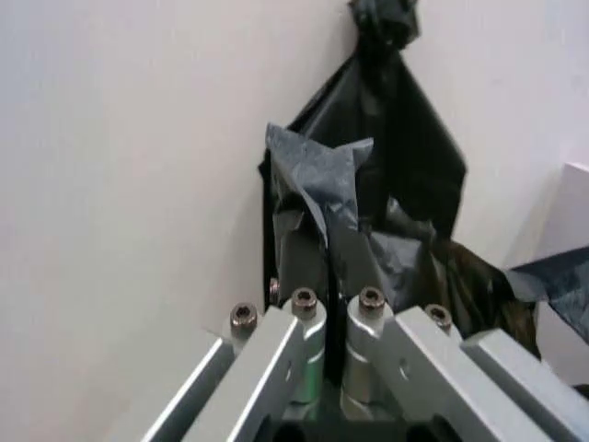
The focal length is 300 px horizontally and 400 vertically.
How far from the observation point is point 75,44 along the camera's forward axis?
27.8 cm

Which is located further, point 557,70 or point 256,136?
point 557,70

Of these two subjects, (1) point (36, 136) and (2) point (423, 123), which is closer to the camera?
(1) point (36, 136)

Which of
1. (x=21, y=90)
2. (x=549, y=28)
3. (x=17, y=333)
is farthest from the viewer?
(x=549, y=28)

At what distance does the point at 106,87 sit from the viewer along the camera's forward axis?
29.8 centimetres

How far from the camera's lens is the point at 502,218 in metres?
0.607

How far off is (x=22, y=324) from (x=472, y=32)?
2.147ft

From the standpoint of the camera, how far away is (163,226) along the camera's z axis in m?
0.366

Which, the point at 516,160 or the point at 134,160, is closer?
the point at 134,160

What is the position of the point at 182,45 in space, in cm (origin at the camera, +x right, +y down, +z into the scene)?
(-11.7, -13.8, 30.9)

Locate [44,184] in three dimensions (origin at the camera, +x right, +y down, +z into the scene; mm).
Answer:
(-261, -29, 307)

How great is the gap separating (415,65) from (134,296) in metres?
0.444

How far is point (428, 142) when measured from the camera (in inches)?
16.38

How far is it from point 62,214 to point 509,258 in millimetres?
814

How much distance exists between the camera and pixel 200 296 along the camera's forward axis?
41.8cm

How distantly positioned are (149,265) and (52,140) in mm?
144

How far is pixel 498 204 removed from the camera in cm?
58.7

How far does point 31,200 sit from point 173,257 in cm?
15.0

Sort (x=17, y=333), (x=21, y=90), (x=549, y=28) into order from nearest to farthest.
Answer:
1. (x=21, y=90)
2. (x=17, y=333)
3. (x=549, y=28)

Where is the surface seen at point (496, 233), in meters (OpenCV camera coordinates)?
(0.421, 0.018, 0.619)

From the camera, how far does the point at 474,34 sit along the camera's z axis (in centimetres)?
43.2

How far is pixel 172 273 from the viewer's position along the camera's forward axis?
0.392m

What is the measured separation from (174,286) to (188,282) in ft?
0.059
